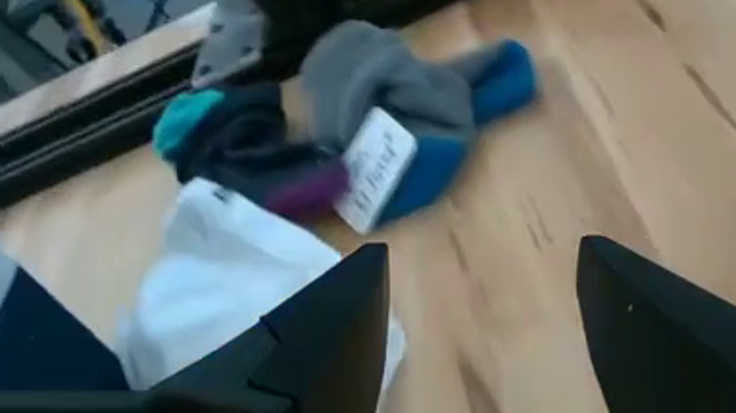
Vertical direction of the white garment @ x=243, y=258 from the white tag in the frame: down
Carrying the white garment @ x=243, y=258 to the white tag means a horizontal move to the right in the frame.
